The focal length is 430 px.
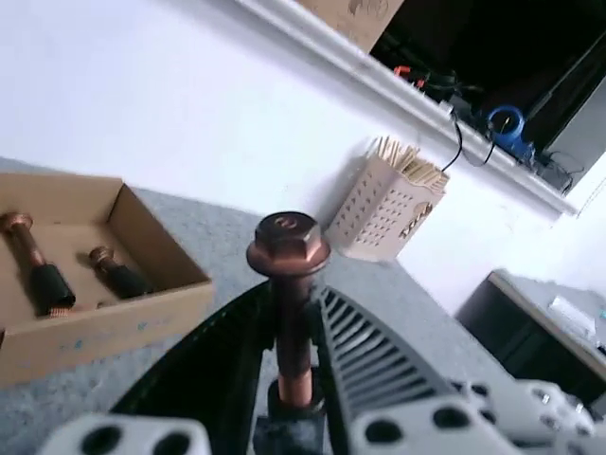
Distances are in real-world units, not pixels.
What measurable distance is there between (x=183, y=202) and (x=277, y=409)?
458 millimetres

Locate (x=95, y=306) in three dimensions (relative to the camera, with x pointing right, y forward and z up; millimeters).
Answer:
(-155, 323, -59)

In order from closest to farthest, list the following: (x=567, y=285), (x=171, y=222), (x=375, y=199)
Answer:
(x=171, y=222), (x=375, y=199), (x=567, y=285)

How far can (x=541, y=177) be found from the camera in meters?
1.03

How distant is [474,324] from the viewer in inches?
50.25

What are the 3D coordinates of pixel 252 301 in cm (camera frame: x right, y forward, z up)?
(-1.4, 12.1, -2.1)

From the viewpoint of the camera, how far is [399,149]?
71.8 cm

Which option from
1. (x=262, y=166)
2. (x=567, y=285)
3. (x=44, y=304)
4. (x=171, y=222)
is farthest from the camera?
(x=567, y=285)

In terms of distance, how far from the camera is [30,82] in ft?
1.29

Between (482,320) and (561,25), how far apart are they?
0.79 meters

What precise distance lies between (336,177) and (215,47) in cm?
29.3

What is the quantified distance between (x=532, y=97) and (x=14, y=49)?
97.2cm

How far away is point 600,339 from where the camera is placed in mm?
1171

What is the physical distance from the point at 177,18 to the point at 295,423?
16.36 inches

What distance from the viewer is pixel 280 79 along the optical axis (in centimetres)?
52.7

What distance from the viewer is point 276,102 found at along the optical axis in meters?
0.55

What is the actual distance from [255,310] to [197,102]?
0.42 m

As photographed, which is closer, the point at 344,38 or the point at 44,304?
the point at 44,304

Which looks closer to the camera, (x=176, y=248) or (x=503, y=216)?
(x=176, y=248)

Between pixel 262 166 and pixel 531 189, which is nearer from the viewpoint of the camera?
pixel 262 166

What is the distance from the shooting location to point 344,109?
610 mm

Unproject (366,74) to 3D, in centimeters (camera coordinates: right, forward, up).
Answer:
(8.8, 57.2, 20.5)

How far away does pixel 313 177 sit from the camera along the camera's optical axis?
2.170ft
